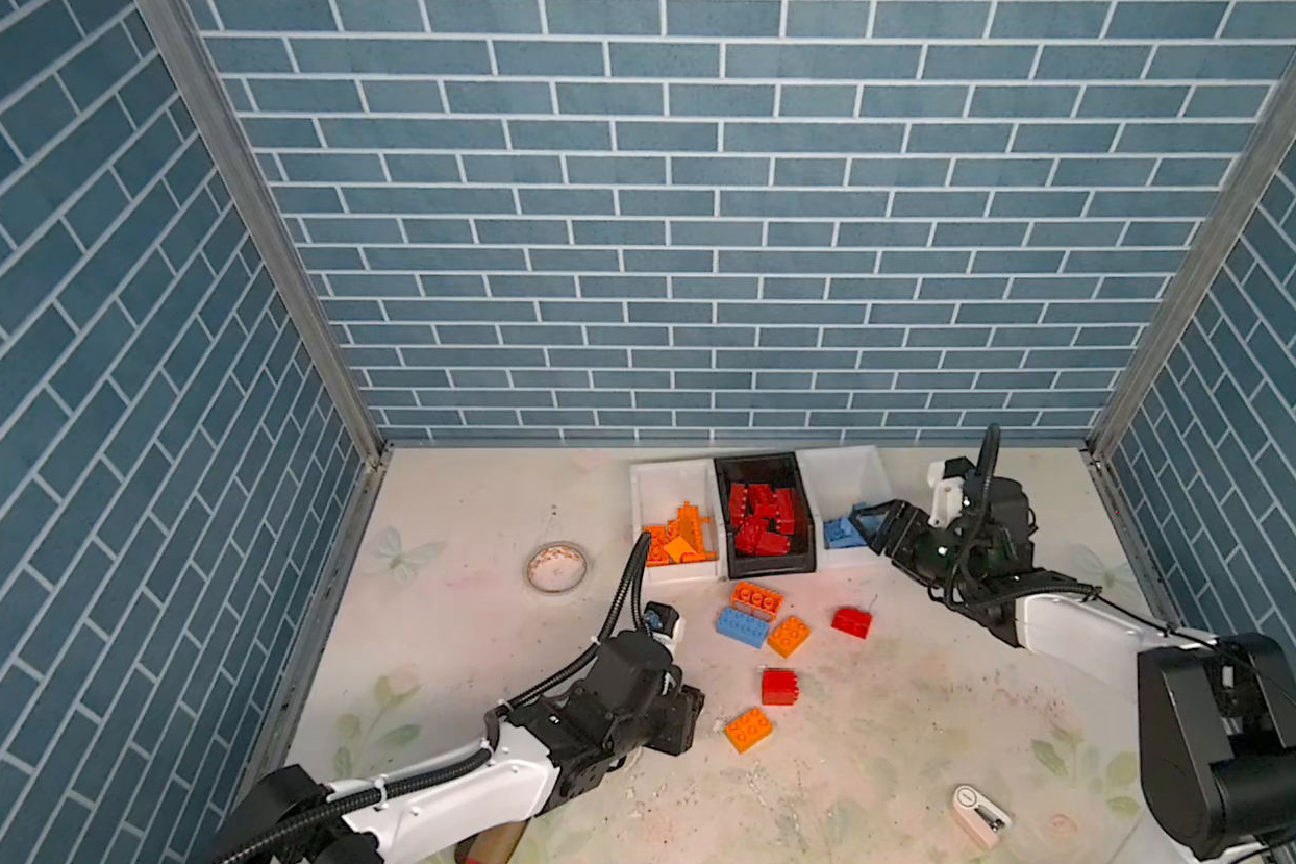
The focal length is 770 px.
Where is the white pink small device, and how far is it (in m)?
(978, 814), 0.849 m
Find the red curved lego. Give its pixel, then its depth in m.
(844, 619), 1.014 m
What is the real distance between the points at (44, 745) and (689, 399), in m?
0.86
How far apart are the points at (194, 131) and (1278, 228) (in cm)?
124.4
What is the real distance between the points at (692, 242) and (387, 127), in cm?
38.0
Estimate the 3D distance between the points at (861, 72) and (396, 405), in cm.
82.0
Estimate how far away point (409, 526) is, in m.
1.13
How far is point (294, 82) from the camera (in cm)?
84.8
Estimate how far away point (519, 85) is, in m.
0.85
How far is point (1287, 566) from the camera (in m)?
0.88
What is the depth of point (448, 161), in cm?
91.9
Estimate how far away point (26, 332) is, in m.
0.63
